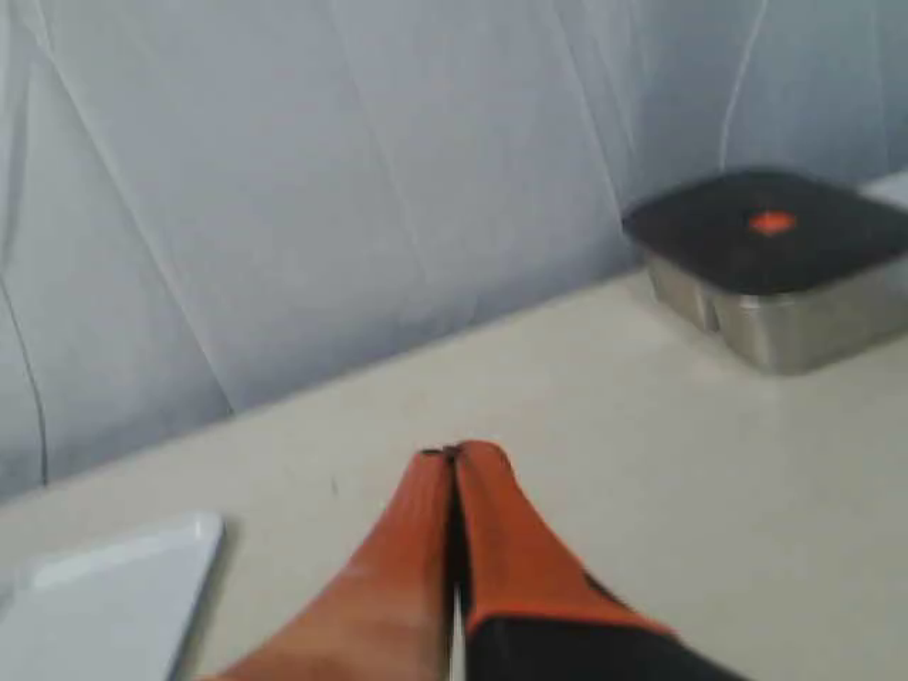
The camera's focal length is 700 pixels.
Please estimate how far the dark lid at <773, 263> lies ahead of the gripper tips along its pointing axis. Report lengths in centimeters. 37.0 centimeters
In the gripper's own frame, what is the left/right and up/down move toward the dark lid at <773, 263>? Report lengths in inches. right by 9.0 inches, down by 2.6 inches
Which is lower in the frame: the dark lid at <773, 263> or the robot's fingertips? the robot's fingertips
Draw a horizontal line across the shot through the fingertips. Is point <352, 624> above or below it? below
